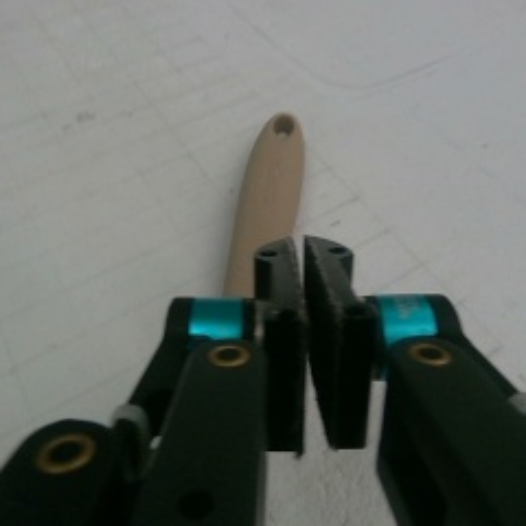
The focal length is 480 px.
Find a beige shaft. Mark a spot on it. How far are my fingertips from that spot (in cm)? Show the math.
Where the fingertips would meet: pixel (287, 290), depth ≈ 11.2 cm
Beige shaft: pixel (270, 191), depth ≈ 18.3 cm
Ahead = object depth − fingertip depth = 18.3 − 11.2 = 7.1 cm
Right of the fingertips ≈ -0.1 cm
Down from the fingertips ≈ -3.4 cm
Straight-line distance = √(ahead² + right² + down²) = √(7.1² + (-0.1)² + (-3.4)²) = 7.9 cm
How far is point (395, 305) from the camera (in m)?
0.078
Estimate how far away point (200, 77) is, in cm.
24.1
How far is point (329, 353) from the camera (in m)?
0.077
